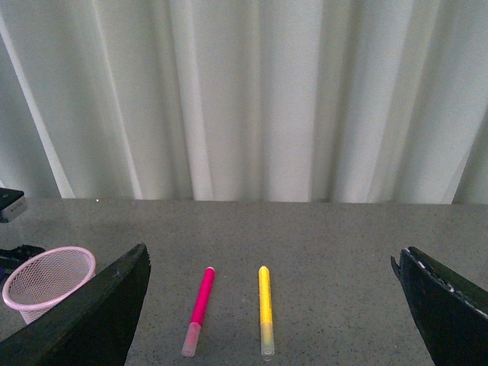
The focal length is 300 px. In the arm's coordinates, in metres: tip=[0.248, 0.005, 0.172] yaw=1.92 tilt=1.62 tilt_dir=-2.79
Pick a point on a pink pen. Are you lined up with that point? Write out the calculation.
Pink pen: pixel (206, 287)
Where the gripper would land, going straight down: below the image
Gap right in the image ~ -0.071 m
Gap up in the image ~ 0.239 m
Image right, in the arm's axes = (cos(yaw), sin(yaw)) = (cos(1.92), sin(1.92)) = (-0.342, 0.940)
Image up, in the arm's axes = (-sin(yaw), cos(yaw)) = (-0.940, -0.342)
Move = gap right * image right + gap up * image up = -0.071 * (-0.342, 0.940) + 0.239 * (-0.940, -0.342) = (-0.200, -0.148) m
Goal = tip + move = (0.248, 0.005) + (-0.200, -0.148) = (0.048, -0.143) m
Length of the move = sqrt((-0.200)**2 + (-0.148)**2) = 0.249 m
Lined up (within 0.02 m)? 0.249 >= 0.02, so no
